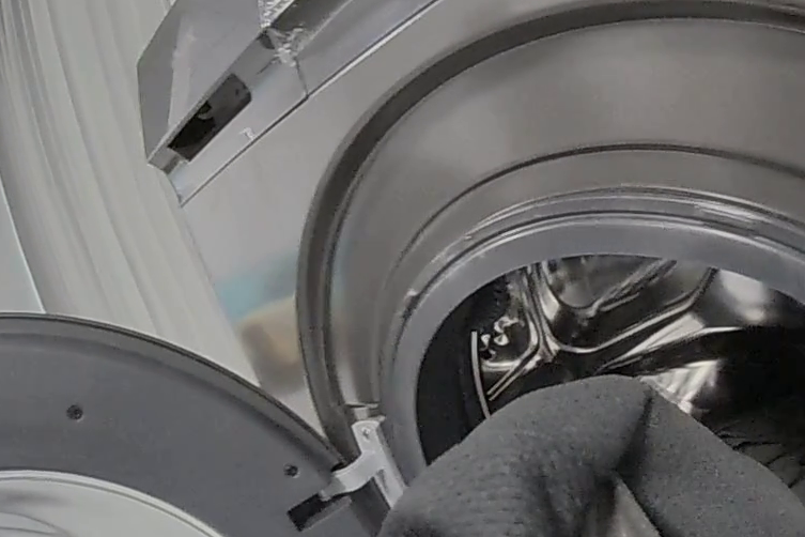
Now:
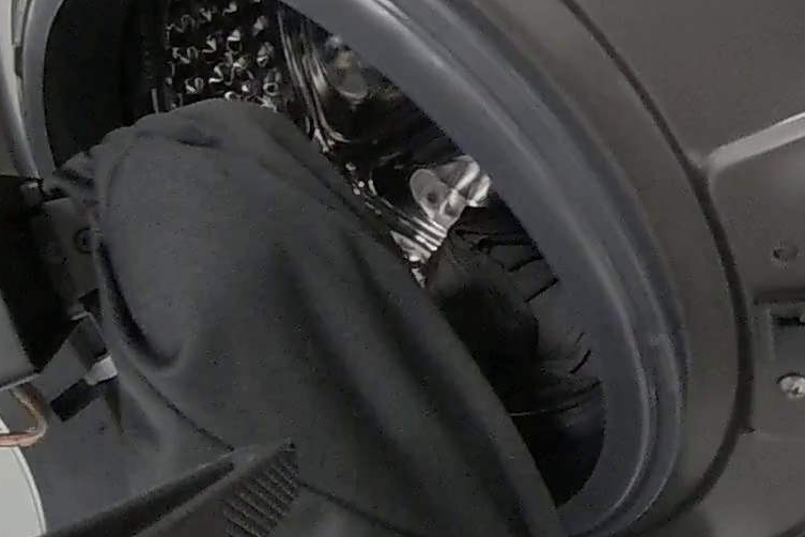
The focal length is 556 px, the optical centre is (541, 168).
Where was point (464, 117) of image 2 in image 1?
out of view
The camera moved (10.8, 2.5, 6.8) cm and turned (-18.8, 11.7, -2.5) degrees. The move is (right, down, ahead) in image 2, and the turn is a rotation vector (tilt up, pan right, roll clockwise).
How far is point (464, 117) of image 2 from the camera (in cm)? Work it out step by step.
In image 1: out of view, so can't triangulate
Depth by eye ≈ 13.4 cm
